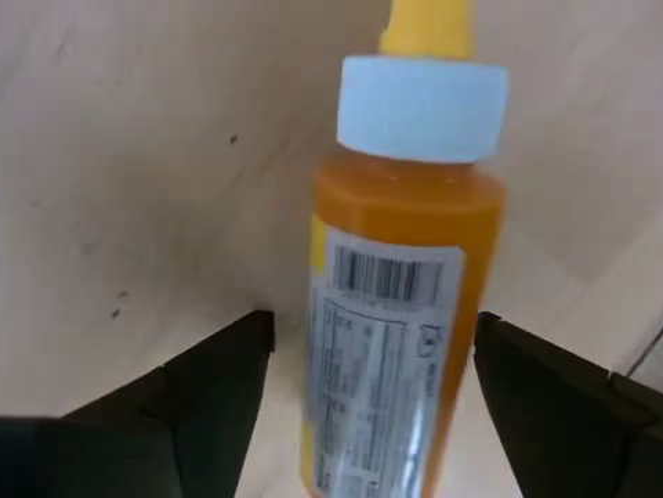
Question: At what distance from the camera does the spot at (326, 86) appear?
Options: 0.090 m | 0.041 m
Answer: 0.090 m

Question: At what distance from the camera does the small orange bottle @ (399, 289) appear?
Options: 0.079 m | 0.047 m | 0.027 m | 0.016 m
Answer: 0.079 m

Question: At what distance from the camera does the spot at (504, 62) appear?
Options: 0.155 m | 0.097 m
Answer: 0.097 m

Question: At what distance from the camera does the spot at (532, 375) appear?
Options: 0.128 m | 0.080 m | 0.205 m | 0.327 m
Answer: 0.080 m

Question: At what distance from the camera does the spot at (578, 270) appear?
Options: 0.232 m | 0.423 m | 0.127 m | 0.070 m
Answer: 0.127 m

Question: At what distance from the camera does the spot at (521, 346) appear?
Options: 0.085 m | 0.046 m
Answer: 0.085 m

